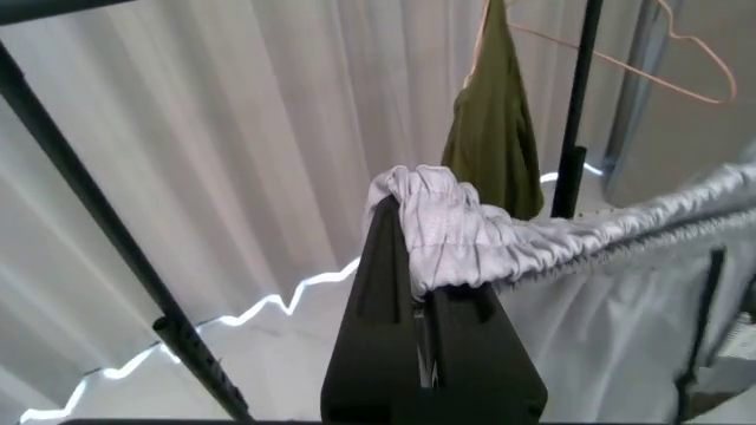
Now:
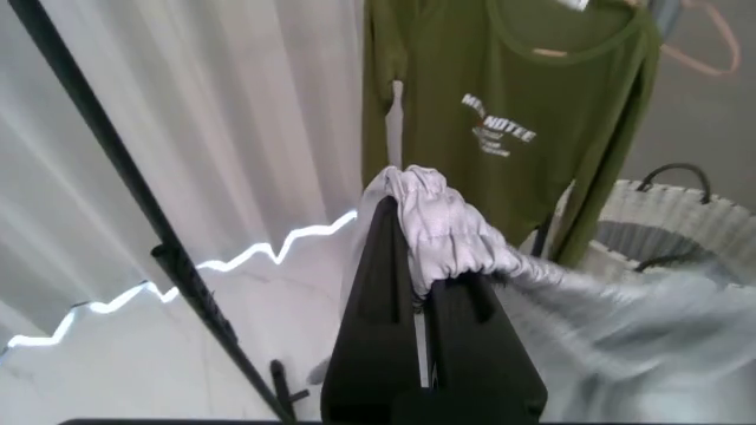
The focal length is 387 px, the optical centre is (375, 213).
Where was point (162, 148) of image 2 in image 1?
[169, 209]
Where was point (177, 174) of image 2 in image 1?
[185, 233]
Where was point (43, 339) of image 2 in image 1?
[55, 412]
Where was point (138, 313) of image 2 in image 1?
[150, 377]
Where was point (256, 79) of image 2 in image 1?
[258, 136]
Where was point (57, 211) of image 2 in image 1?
[67, 280]
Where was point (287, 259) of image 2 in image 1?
[298, 309]
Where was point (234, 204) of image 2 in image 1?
[242, 258]
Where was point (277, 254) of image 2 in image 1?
[287, 305]
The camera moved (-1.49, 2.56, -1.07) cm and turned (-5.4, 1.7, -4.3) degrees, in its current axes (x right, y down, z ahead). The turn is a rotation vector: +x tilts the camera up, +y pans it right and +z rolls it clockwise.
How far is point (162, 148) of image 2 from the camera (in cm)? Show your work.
Same point in image 1: (169, 209)
Lens distortion: small
Corrected for the turn = (169, 209) rotated by (5.4, -1.7, 4.3) degrees = (155, 156)
Shift in y = 156 - 148 = 8 px, too small to triangulate
Estimated depth ≈ 113.0 cm
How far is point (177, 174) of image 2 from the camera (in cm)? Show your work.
Same point in image 1: (185, 233)
Lens distortion: small
Corrected for the turn = (185, 233) rotated by (5.4, -1.7, 4.3) degrees = (171, 182)
Shift in y = 182 - 174 = 8 px, too small to triangulate
Estimated depth ≈ 120.2 cm
